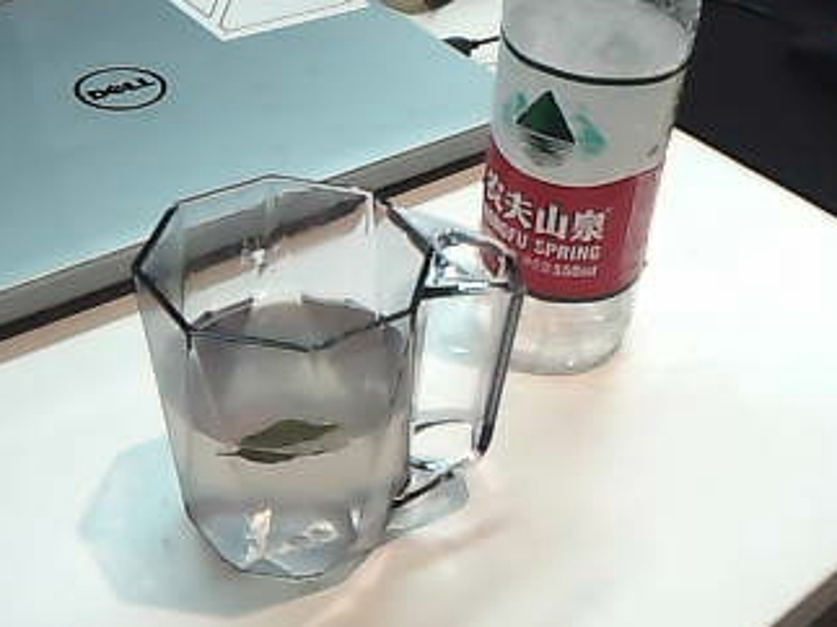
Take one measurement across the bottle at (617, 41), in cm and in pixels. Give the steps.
Real size ≈ 6.1 cm
Edge pixels: (503, 17), (688, 56)
Apparent size = √((688 − 503)² + (56 − 17)²) = 189 px
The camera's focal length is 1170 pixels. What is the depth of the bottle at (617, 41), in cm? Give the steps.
Distance = focal length × real size ÷ apparent size = 1170 × 6.1 ÷ 189 = 37.8 cm
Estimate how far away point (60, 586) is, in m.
0.35
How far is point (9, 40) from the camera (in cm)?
56.3
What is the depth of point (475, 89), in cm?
57.2
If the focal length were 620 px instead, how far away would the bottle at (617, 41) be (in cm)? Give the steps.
Distance = focal length × real size ÷ apparent size = 620 × 6.1 ÷ 189 = 20.0 cm
